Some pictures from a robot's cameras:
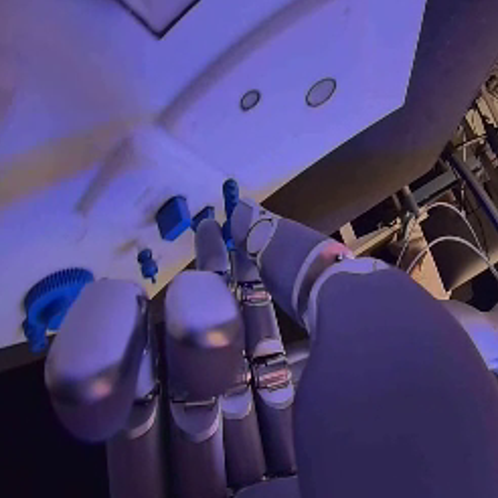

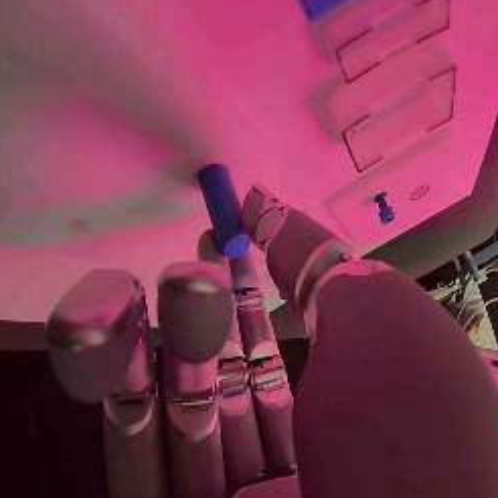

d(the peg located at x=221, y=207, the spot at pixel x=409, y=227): 27.7cm
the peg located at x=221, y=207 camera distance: 13.3cm
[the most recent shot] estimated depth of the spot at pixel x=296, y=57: 11.4cm
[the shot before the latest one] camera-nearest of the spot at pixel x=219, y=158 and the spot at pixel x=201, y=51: The spot at pixel x=201, y=51
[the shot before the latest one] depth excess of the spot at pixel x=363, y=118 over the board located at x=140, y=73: 12.4cm
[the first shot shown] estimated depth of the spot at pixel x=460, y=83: 24.4cm
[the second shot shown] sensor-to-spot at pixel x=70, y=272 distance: 17.1cm
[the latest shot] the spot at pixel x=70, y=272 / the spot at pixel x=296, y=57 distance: 17.1cm
